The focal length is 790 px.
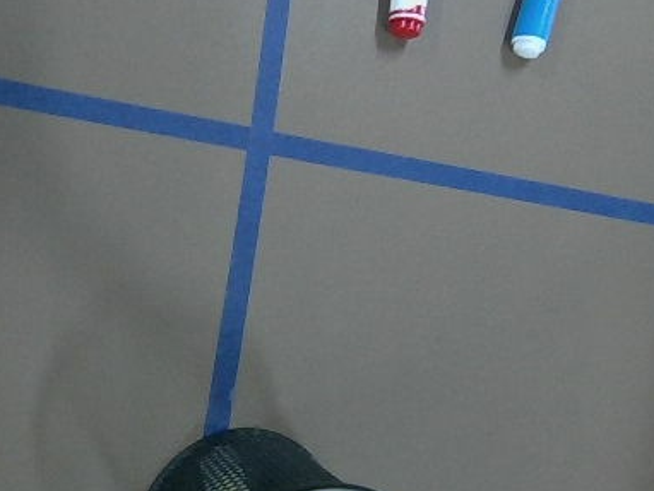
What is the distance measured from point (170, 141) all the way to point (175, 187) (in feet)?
0.061

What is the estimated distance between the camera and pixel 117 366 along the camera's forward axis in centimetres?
30.5

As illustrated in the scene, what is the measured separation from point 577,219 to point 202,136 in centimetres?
18.1

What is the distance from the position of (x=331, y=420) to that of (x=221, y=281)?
7.4 cm

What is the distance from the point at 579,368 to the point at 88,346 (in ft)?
0.725

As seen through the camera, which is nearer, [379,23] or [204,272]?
[204,272]

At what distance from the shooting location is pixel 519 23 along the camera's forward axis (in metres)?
0.360

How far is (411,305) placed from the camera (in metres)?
0.349

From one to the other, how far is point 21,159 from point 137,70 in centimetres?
5.7

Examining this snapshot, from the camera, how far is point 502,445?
0.364m

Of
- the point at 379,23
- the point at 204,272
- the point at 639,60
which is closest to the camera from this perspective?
the point at 204,272

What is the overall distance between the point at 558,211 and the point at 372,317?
0.343 ft

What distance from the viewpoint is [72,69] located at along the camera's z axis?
0.977ft

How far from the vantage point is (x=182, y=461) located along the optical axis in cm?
30.6

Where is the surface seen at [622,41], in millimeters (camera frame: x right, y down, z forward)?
(142, -99, 387)

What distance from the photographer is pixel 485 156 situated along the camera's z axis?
361 mm

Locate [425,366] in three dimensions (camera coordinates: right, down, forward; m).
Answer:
(0.042, 0.052, 0.351)

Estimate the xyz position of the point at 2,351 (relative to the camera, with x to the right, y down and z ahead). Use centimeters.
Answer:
(-12.1, 4.0, 29.0)

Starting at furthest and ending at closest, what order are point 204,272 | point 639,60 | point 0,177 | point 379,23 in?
point 639,60 > point 379,23 > point 204,272 > point 0,177

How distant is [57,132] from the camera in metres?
0.296

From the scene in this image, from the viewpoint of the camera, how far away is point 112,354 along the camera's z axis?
0.304 meters

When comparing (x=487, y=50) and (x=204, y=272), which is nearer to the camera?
(x=204, y=272)

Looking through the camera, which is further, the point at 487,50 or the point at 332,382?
the point at 487,50
